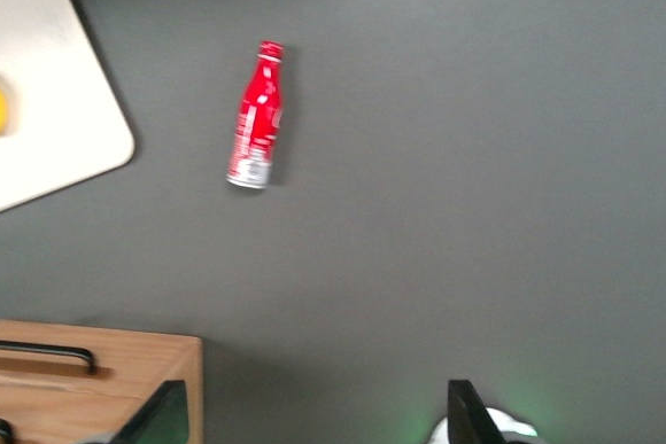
the coke bottle overall length	18.5 cm
the coke bottle width	5.3 cm
the coke bottle observed depth	57.5 cm
